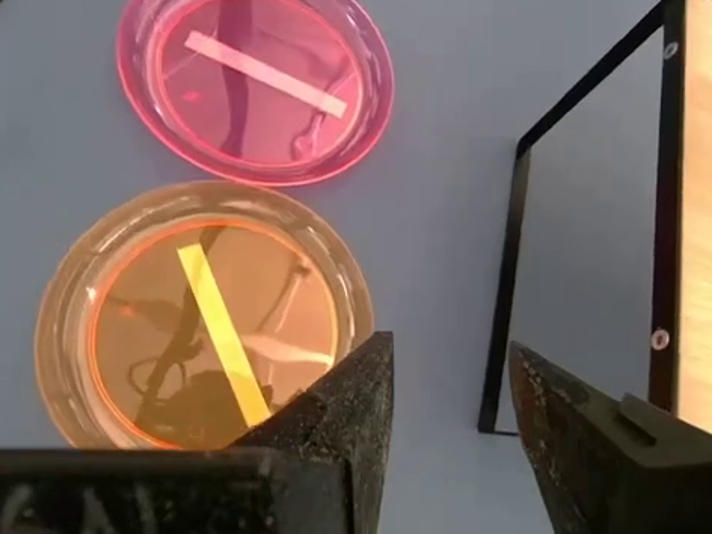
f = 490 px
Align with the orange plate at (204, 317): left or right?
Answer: left
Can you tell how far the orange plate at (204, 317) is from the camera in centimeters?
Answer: 24.9 centimeters
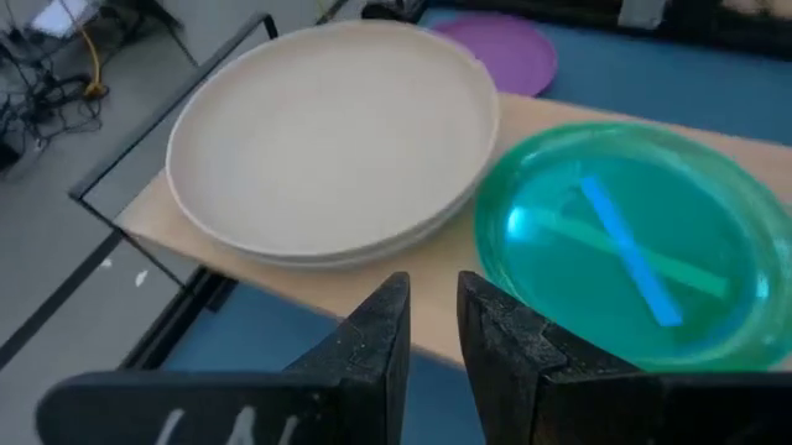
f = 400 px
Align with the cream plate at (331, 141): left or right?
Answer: left
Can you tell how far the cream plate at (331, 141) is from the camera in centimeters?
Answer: 27.0 centimeters
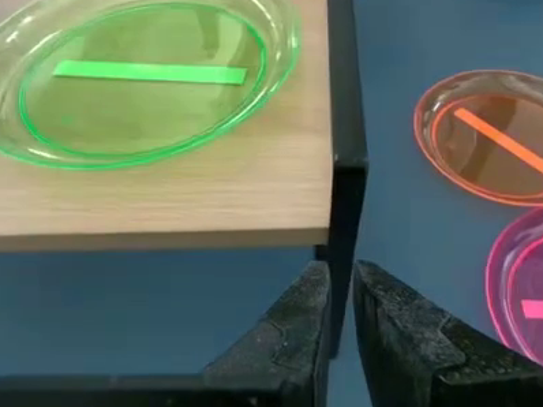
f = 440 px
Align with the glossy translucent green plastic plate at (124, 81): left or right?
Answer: left
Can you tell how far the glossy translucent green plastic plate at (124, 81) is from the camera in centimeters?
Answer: 21.0 centimeters
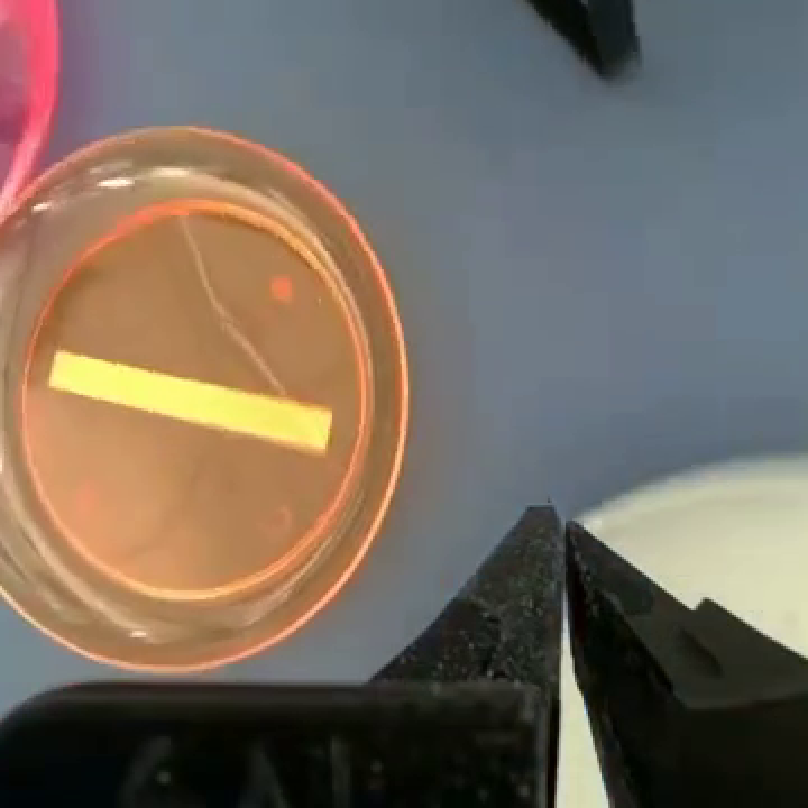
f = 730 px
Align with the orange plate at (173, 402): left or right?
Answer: left
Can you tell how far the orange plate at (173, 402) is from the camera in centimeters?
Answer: 22.1 centimeters
